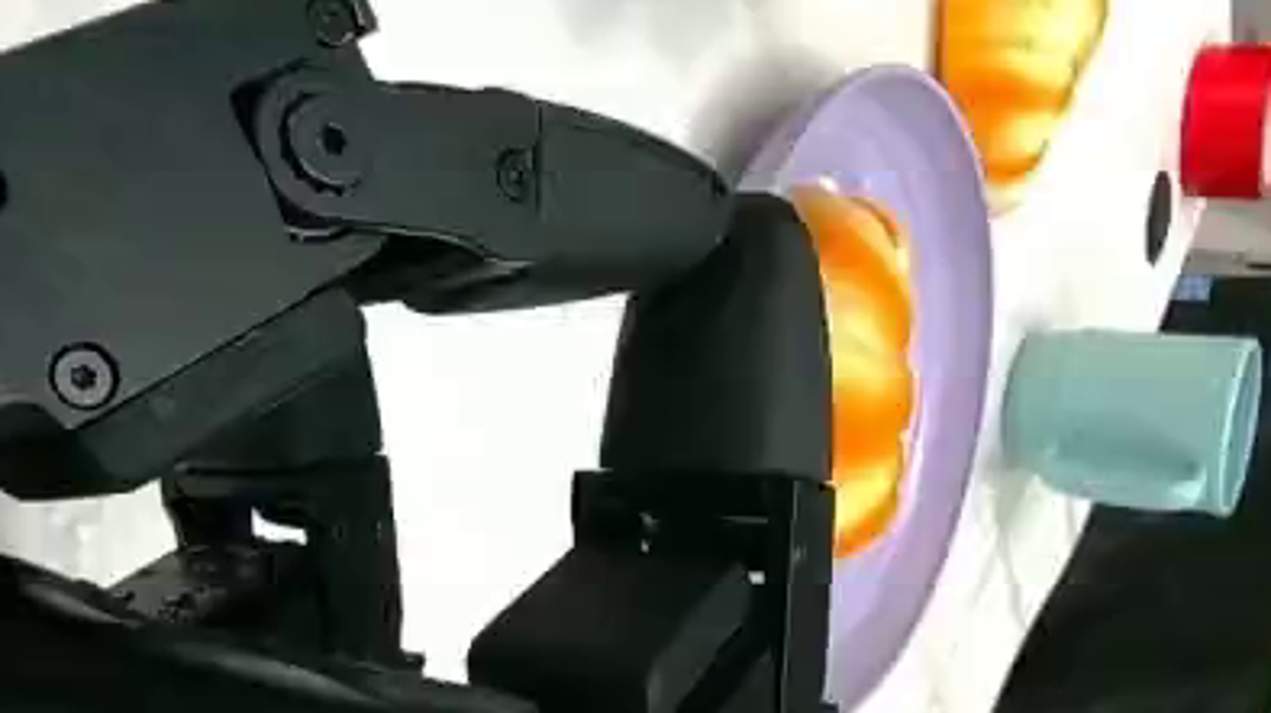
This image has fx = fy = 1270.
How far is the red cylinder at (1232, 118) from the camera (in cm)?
75.7
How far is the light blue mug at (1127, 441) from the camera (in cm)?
56.9
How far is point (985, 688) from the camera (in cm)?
61.9
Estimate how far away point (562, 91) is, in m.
0.280
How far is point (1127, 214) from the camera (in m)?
0.692
